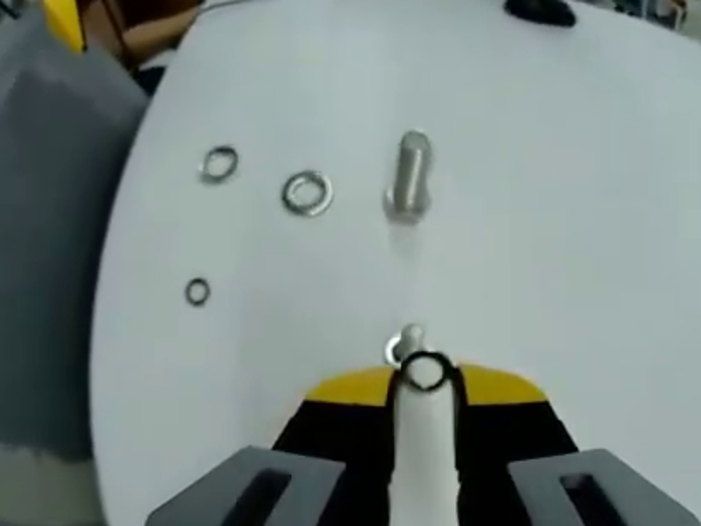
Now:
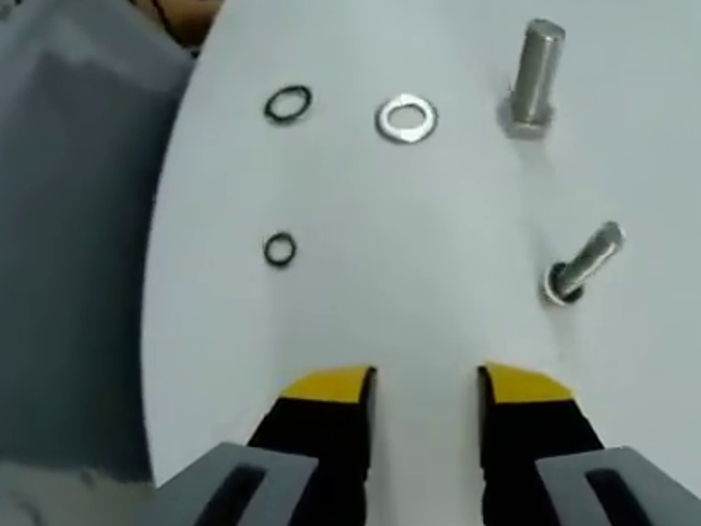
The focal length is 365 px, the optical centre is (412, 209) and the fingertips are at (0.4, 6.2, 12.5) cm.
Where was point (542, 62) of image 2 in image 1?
[414, 168]
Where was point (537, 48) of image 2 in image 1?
[409, 158]
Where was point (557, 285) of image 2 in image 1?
[394, 355]
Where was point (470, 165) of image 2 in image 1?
[350, 242]
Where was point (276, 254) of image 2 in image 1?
[194, 295]
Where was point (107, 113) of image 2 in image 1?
[71, 137]
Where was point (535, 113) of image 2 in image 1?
[413, 203]
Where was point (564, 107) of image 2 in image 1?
[447, 193]
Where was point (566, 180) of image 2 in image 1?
[427, 264]
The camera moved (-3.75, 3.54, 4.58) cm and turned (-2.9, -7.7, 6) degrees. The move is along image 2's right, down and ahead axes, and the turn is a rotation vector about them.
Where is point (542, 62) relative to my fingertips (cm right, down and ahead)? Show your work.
Same point in image 1: (414, 168)
Lens distortion: too large to triangulate
Depth ~ 15.8 cm
Right of the camera ~ 6.2 cm
Down from the camera ~ -7.1 cm
Offset = (right, down, depth) - fingertips = (6.2, -7.1, 15.8) - (0.4, 6.2, 12.5) = (5.8, -13.3, 3.3) cm
Between the fingers? no
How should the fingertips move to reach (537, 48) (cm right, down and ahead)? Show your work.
Same point in image 1: (409, 158)
Lens distortion: too large to triangulate
Depth ~ 15.3 cm
Right of the camera ~ 5.9 cm
Down from the camera ~ -7.6 cm
Offset = (right, down, depth) - fingertips = (5.9, -7.6, 15.3) - (0.4, 6.2, 12.5) = (5.5, -13.8, 2.8) cm
Between the fingers? no
